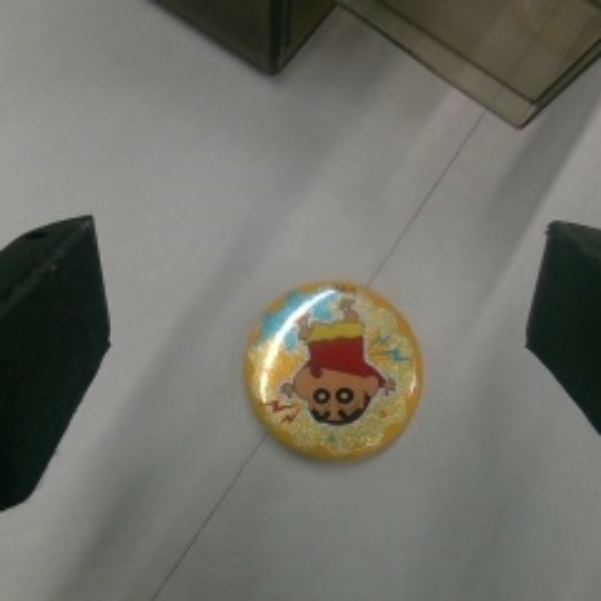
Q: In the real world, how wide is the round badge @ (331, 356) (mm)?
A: 42 mm.
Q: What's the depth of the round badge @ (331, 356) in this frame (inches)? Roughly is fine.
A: 5 in.
